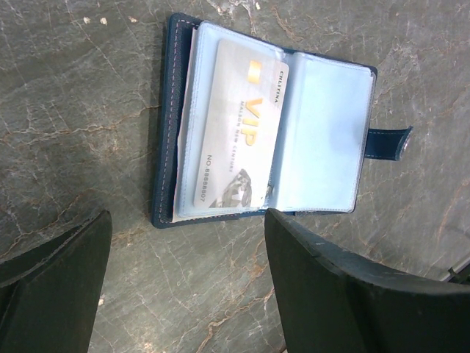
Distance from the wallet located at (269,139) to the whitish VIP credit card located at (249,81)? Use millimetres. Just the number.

36

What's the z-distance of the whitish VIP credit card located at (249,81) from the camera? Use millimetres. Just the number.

169

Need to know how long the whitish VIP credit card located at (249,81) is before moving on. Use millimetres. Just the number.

85

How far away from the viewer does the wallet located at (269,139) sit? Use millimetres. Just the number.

185

